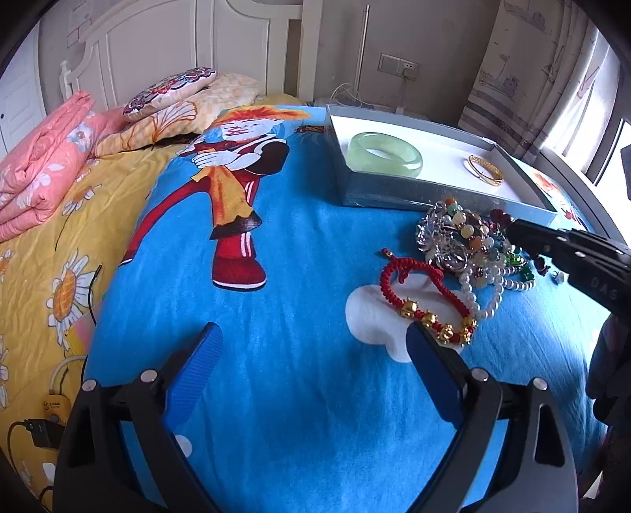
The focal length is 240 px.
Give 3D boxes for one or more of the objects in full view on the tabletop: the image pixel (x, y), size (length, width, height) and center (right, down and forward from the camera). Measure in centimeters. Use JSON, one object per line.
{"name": "white pearl bracelet", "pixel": [470, 298], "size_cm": [3.8, 3.5, 1.7], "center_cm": [11.2, 2.5, 13.4]}

